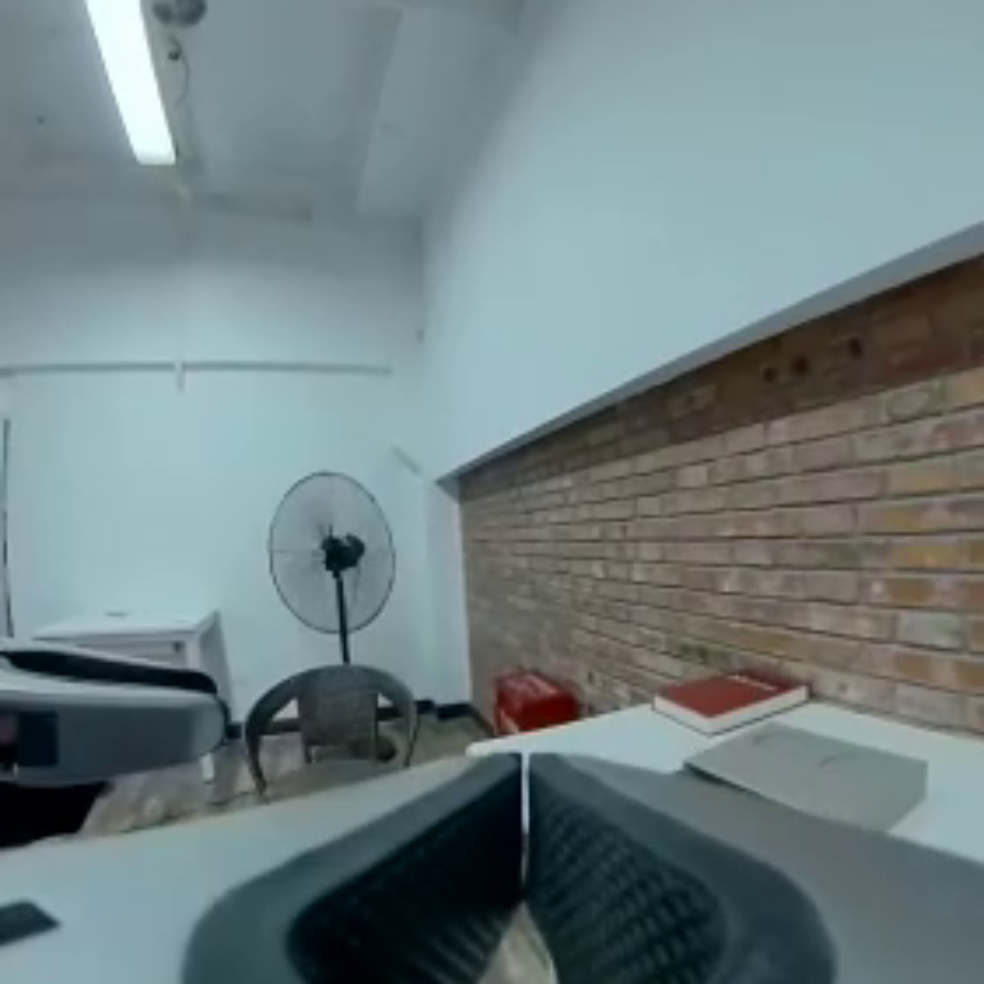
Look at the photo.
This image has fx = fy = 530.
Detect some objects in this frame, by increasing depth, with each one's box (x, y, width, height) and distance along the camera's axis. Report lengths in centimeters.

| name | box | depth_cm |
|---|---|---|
| red book | [651, 669, 158, 66] | 82.2 |
| gray chair | [245, 665, 175, 133] | 155.6 |
| black pedestal fan | [270, 473, 126, 189] | 235.3 |

